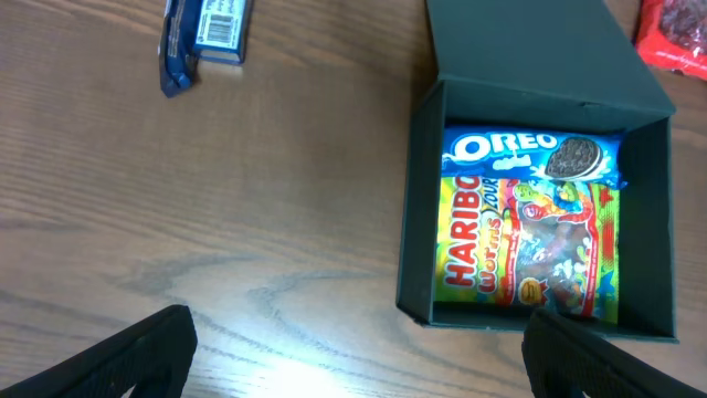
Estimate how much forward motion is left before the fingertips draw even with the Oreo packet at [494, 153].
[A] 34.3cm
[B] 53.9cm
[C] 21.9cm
[C]
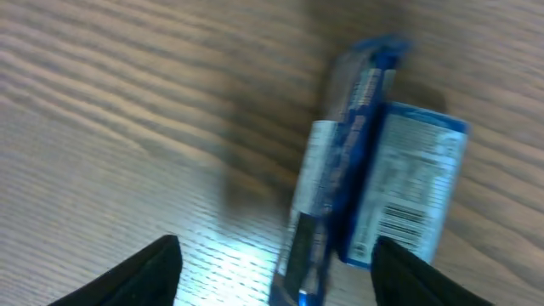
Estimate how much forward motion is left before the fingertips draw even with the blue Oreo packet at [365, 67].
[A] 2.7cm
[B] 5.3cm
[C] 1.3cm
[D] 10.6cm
[B]
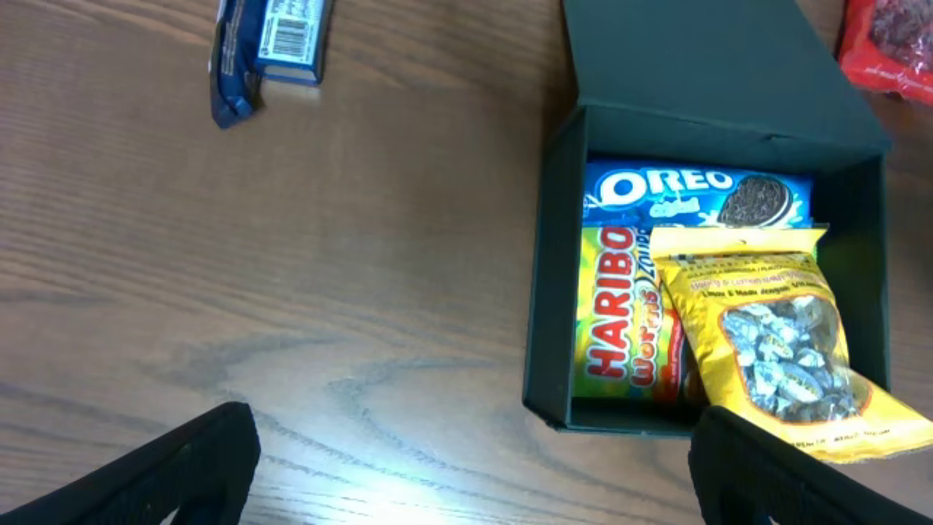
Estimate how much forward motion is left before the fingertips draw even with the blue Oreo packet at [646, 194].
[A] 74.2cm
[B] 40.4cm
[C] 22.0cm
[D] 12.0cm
[C]
